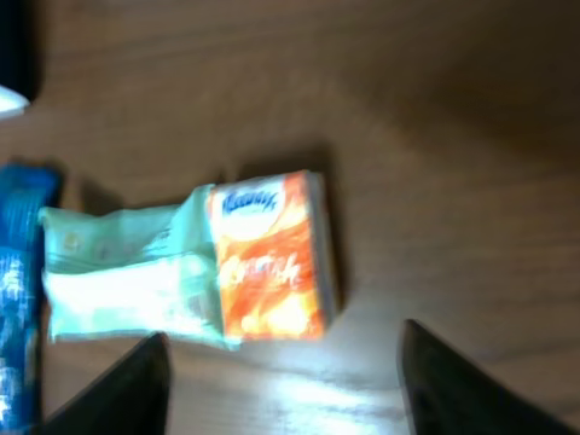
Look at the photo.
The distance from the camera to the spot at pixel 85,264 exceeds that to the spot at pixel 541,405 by 1.7in.
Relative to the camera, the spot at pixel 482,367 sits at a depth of 7.0in.
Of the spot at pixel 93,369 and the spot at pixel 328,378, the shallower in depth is the spot at pixel 328,378.
